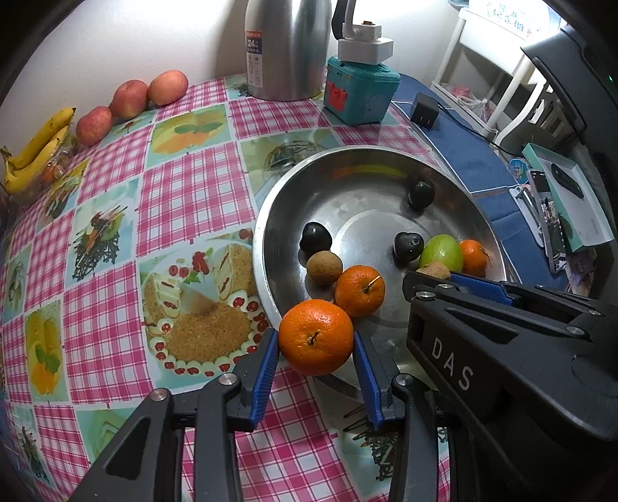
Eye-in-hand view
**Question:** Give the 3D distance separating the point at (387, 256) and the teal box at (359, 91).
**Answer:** 20.4 cm

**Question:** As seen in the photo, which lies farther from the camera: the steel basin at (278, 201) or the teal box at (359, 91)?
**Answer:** The teal box

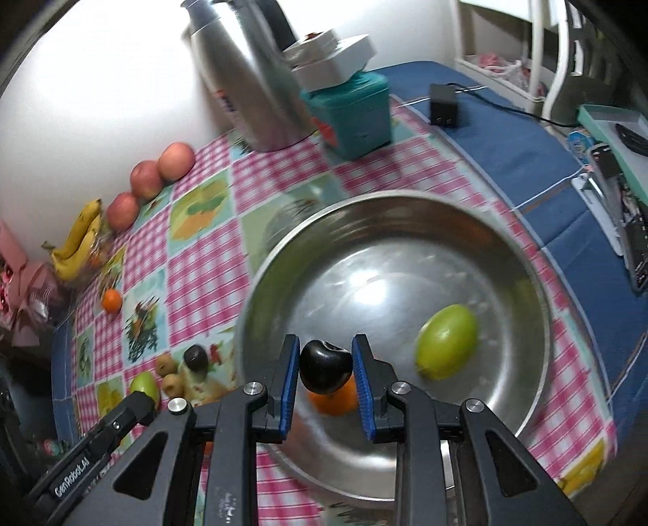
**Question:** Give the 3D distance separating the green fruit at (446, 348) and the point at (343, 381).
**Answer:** 6.7 cm

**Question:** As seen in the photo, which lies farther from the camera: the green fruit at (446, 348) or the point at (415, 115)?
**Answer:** The point at (415, 115)

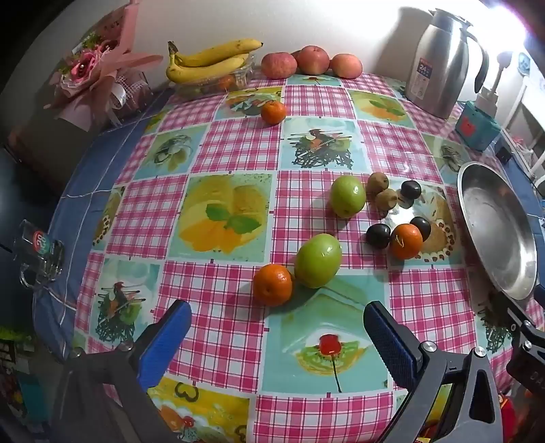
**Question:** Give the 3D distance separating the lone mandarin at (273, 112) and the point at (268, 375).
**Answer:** 32.8 cm

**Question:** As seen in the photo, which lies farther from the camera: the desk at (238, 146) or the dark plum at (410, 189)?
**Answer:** The desk

